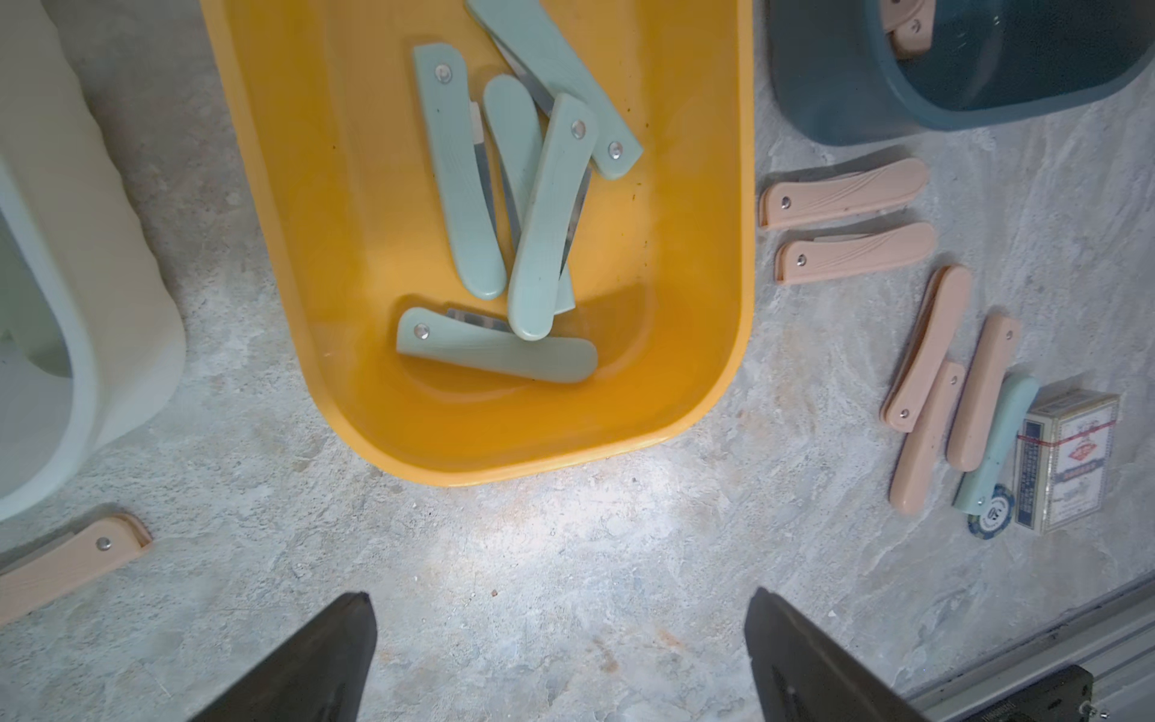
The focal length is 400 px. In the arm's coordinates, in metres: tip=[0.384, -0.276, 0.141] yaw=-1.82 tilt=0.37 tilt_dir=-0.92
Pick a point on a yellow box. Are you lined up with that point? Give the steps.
Yellow box: pixel (314, 61)
Where the gripper would land: (508, 435)
Gap right in the image ≈ -0.072 m
Gap up in the image ≈ 0.153 m
Image right, in the arm's axes = (cos(yaw), sin(yaw)) = (cos(-1.82), sin(-1.82)) = (-0.247, -0.969)
Image up, in the arm's axes = (-sin(yaw), cos(yaw)) = (0.969, -0.247)
Move = gap right × image right + gap up × image up = -0.072 × (-0.247, -0.969) + 0.153 × (0.969, -0.247) = (0.166, 0.032) m
New position = tip + move = (0.384, -0.276) + (0.166, 0.032) = (0.550, -0.244) m
Length of the move = √(0.166² + 0.032²) = 0.169 m
Lined up (within 0.02 m)? 0.169 ≥ 0.02, so no
